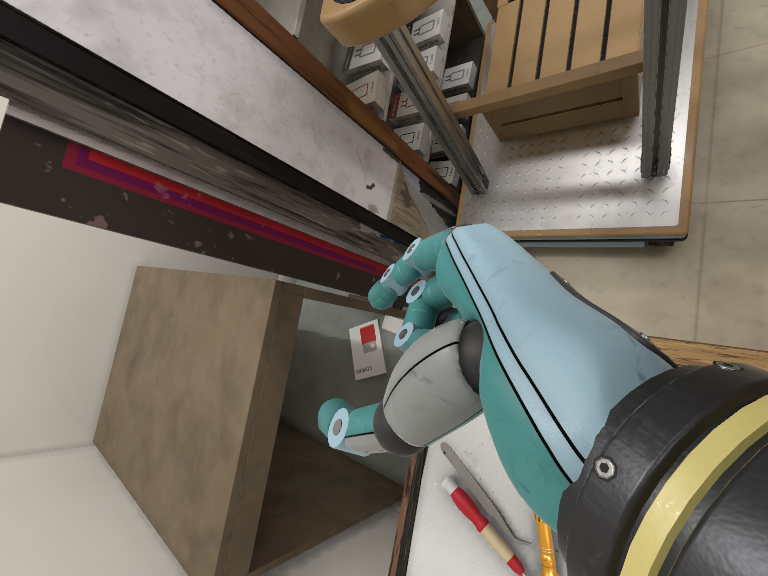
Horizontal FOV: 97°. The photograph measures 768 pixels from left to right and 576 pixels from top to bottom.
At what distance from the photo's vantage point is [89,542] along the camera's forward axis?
0.755 m

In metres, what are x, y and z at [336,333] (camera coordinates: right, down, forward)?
(-0.215, 0.206, 1.535)

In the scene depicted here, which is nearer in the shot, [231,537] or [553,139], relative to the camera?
[231,537]

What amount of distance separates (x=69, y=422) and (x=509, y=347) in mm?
1555

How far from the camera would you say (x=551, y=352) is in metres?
0.075

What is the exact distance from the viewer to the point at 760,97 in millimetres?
827

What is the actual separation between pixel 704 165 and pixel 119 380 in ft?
5.945

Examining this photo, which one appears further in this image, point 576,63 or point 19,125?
point 576,63

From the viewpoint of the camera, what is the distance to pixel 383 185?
86.2 centimetres

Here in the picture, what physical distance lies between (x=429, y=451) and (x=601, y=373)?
0.349m

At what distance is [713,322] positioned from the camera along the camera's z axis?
803 mm

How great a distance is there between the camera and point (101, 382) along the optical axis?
1.183 metres

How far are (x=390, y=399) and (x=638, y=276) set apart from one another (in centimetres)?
104.4

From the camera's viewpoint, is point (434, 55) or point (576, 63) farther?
point (434, 55)

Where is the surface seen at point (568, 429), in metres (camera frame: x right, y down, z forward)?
(0.036, 0.028, 0.066)

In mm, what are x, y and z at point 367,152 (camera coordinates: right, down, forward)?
(-39, -322, 807)

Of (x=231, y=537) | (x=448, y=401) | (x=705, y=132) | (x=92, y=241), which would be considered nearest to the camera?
(x=448, y=401)

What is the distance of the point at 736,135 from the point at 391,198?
866 mm

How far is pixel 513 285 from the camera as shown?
9.7cm

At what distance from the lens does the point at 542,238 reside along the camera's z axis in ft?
3.065

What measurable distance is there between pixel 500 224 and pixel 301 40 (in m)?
0.763

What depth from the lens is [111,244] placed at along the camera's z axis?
1.176 meters

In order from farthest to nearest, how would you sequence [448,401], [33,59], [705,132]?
1. [705,132]
2. [33,59]
3. [448,401]
